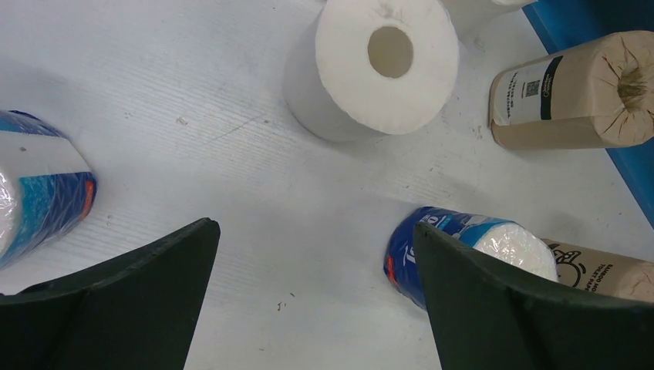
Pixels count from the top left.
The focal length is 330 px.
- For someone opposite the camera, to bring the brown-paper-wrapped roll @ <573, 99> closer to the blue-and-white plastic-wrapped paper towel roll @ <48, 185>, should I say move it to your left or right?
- right
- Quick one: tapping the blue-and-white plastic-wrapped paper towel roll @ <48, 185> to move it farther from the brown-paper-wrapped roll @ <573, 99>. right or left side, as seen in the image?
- right
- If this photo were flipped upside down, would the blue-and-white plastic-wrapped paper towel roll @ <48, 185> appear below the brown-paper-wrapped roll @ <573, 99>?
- no
